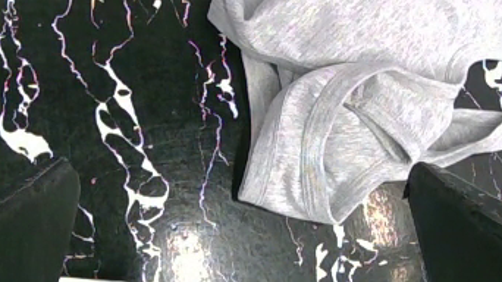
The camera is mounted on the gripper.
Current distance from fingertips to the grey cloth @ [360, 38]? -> Around 22.2 cm, I'd say.
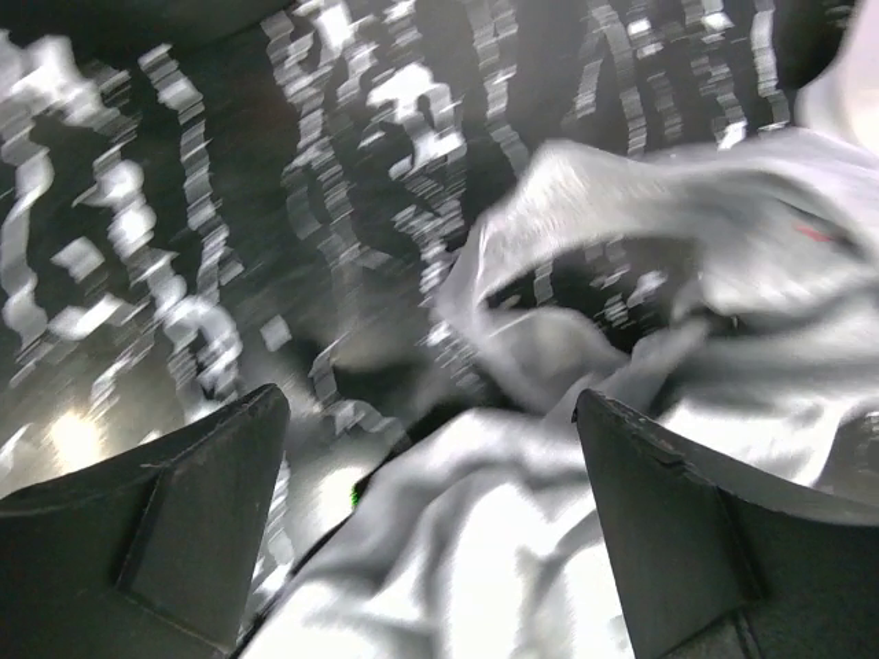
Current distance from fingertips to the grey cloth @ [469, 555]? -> Around 7.4 cm, I'd say.
